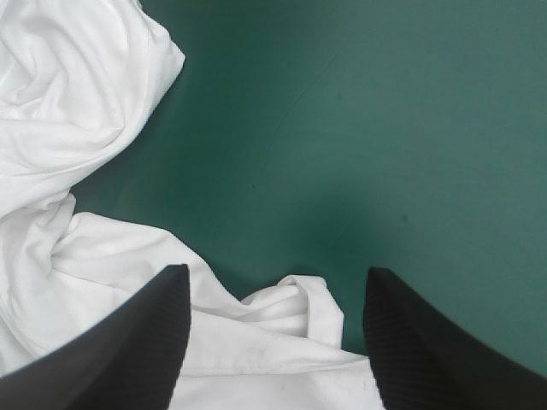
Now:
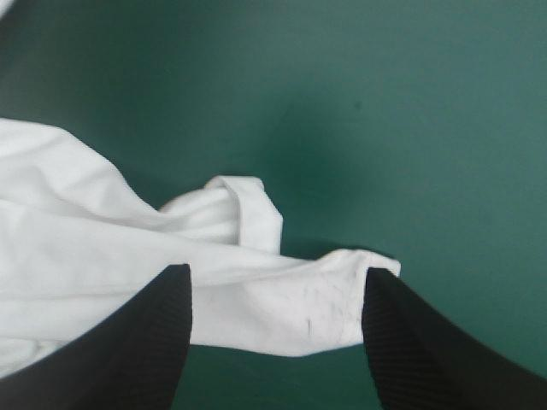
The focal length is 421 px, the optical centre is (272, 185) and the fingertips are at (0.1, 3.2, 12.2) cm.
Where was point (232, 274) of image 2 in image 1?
[301, 364]
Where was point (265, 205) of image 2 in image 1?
[328, 302]
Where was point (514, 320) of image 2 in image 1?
out of view
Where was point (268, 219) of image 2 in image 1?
[331, 315]
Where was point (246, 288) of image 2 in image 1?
[313, 378]
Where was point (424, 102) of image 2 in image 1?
[462, 219]
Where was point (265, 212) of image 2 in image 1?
[328, 308]
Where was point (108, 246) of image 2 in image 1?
[200, 332]
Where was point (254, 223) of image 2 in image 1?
[319, 318]
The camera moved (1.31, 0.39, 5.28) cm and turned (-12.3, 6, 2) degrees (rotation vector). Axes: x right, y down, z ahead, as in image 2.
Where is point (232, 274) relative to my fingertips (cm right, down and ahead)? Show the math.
Same point in image 1: (301, 364)
Lens distortion: small
Corrected for the turn = (301, 364) rotated by (12.3, -6, -2) degrees = (261, 264)
Disparity in x = 261 - 232 = 29 px
Pixels from centre = 261 - 272 = -11 px
Depth = (focal length * move right - pixels from centre * move ahead) / disparity = (421 * 1.31 - (-11) * 5.28) / 29 = (551.51 - (-58.08)) / 29 = 609.59 / 29 = 21.0 cm
Right of the camera = (x - centre x) * depth / focal length = (232 - 272) * 21.0 / 421 = -2.0 cm
Down from the camera = (y - centre y) * depth / focal length = (274 - 185) * 21.0 / 421 = 4.4 cm
From the fingertips = (right, down, depth) - fingertips = (-2.0, 4.4, 21.0) - (0.1, 3.2, 12.2) = (-2.1, 1.2, 8.8) cm
Is that point where the fingertips would close? no
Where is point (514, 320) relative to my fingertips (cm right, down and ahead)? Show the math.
Same point in image 1: out of view, so can't triangulate
Estimated depth: about 23.5 cm
Right of the camera: about 13.3 cm
Down from the camera: about 7.5 cm
From the fingertips = (right, down, depth) - fingertips = (13.3, 7.5, 23.5) - (0.1, 3.2, 12.2) = (13.2, 4.3, 11.3) cm
Is that point where the fingertips would close? no
